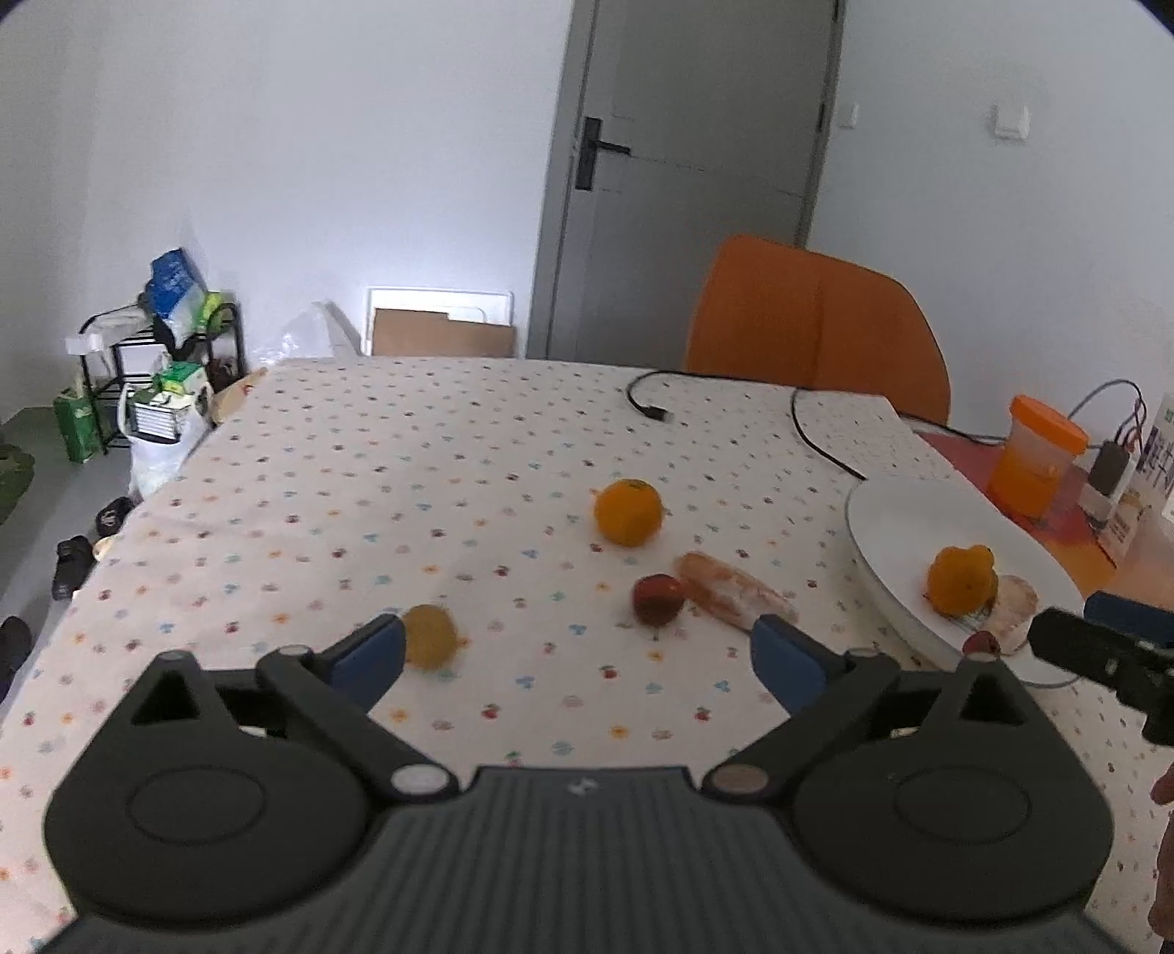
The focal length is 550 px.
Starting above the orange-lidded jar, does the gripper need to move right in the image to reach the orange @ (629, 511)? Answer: no
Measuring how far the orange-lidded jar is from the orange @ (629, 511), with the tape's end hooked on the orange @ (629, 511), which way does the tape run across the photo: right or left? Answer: right
